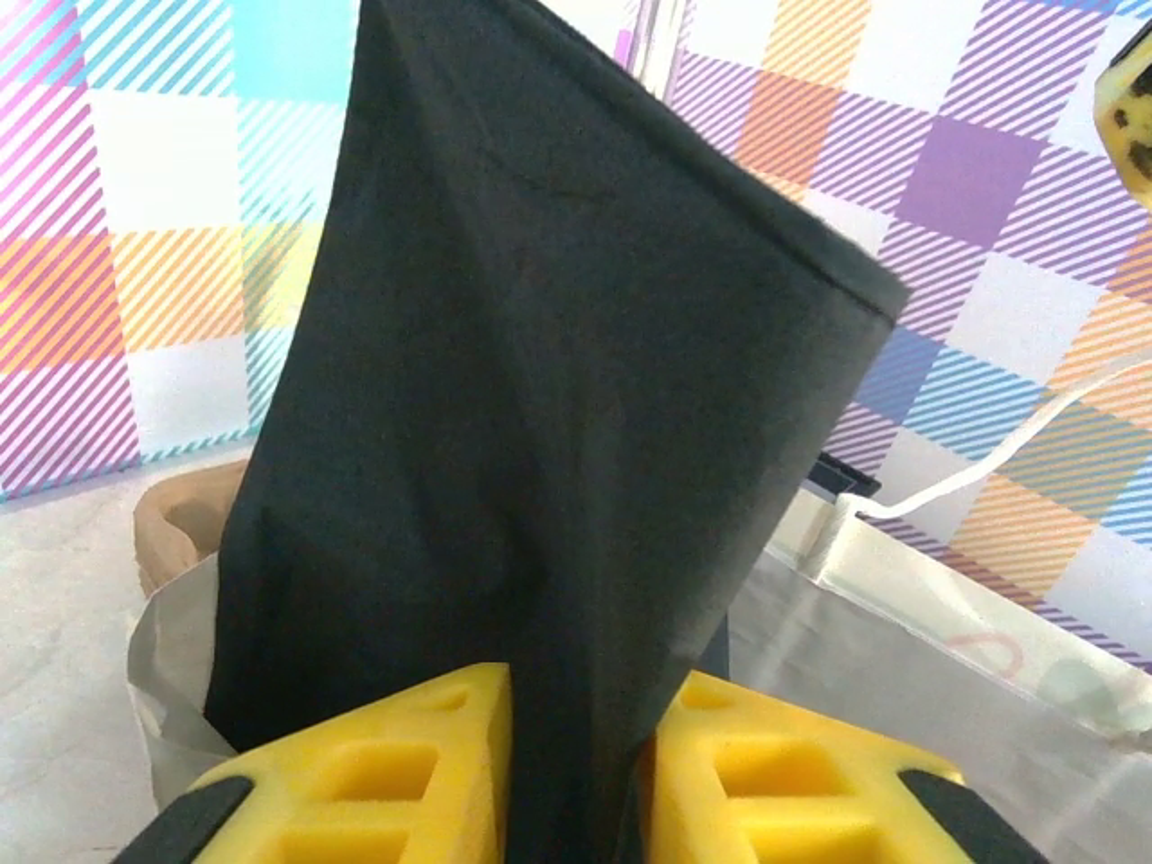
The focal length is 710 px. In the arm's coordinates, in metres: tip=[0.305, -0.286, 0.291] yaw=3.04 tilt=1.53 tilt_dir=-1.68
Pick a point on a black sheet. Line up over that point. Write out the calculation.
Black sheet: pixel (540, 414)
Going straight down, the gripper lands at: (571, 701)
Error right in the picture ≈ -0.011 m
Error up in the picture ≈ 0.006 m
Picture right, in the arm's axes = (cos(yaw), sin(yaw)) = (cos(3.04), sin(3.04)) = (-0.995, 0.101)
Picture up, in the arm's axes = (-sin(yaw), cos(yaw)) = (-0.101, -0.995)
Move = error right · picture right + error up · picture up = -0.011 · (-0.995, 0.101) + 0.006 · (-0.101, -0.995) = (0.010, -0.007) m
New position = tip + move = (0.305, -0.286) + (0.010, -0.007) = (0.315, -0.293) m
Distance to move = √(0.010² + (-0.007)²) = 0.012 m
Lined up already (within 0.02 m)? 0.012 < 0.02, so yes
